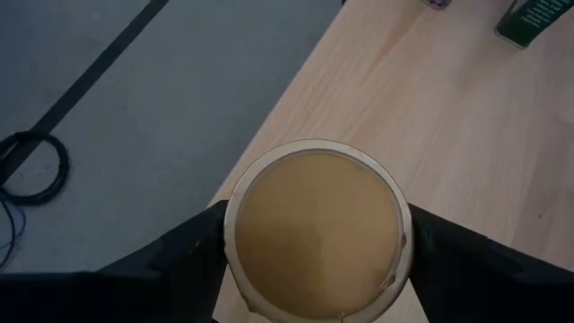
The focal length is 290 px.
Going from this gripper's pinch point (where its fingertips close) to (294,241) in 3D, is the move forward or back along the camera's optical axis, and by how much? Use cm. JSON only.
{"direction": "back", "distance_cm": 2.5}

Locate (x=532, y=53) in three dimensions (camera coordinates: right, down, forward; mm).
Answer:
(218, -100, 258)

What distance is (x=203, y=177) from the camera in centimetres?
108.3

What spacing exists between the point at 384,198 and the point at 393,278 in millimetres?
23

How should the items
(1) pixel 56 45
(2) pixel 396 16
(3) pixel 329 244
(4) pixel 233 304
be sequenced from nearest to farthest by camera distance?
(3) pixel 329 244 → (4) pixel 233 304 → (2) pixel 396 16 → (1) pixel 56 45

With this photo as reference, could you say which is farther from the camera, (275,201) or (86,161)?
(86,161)

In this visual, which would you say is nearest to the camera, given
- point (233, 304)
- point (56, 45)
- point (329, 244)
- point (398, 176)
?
point (329, 244)

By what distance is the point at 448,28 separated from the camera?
26.1 cm

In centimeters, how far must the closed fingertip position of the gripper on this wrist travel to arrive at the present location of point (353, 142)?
12.3

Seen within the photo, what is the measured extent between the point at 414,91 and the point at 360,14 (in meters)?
0.087

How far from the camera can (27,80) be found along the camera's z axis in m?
1.156

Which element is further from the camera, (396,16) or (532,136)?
(396,16)

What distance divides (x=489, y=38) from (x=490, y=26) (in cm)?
1.4

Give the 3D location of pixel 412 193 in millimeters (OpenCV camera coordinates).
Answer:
(89, 21, 211)

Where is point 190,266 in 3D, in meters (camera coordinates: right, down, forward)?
(-0.024, 0.024, 0.070)

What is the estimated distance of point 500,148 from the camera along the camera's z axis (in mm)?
227

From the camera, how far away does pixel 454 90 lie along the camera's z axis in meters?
0.241

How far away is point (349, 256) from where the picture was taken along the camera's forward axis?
84 millimetres

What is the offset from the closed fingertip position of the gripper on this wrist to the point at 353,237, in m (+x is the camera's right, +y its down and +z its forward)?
(0.009, 0.002, -0.024)

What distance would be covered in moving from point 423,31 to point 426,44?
0.045 feet

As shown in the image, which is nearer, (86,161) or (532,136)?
(532,136)

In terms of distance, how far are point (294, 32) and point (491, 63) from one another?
46.97 inches

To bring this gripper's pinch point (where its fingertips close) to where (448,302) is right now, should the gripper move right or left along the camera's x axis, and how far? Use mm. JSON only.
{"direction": "right", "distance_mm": 32}

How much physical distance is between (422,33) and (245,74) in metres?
1.057

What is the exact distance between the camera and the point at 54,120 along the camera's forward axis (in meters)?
1.113

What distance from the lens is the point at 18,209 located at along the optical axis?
1005mm

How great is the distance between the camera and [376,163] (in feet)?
0.302
